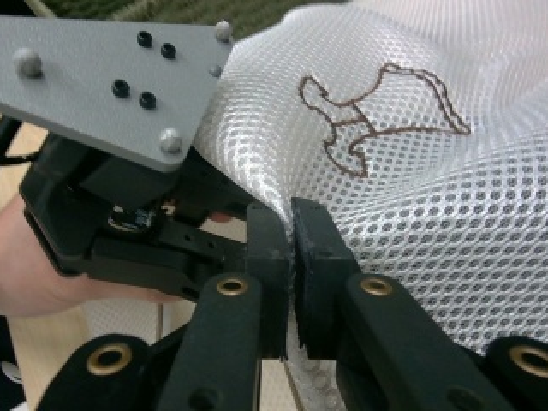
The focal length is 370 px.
Question: I'd like the distance from the camera to the surface at (247,291). (Unit: cm) Answer in JSON.
Answer: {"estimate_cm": 6.8}

Question: Camera distance of the surface at (471,314) (cm)? Answer in JSON.
Answer: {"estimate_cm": 11.0}

Question: Please report the distance between the lens and the surface at (62,235). (Unit: cm) Answer in JSON.
Answer: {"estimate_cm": 11.7}

Question: In this picture, how far from the camera is the surface at (322,372) (cm)? Answer in JSON.
Answer: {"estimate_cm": 9.2}

Question: Give me the depth of the surface at (38,336). (Unit: cm) Answer in JSON.
Answer: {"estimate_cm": 25.4}

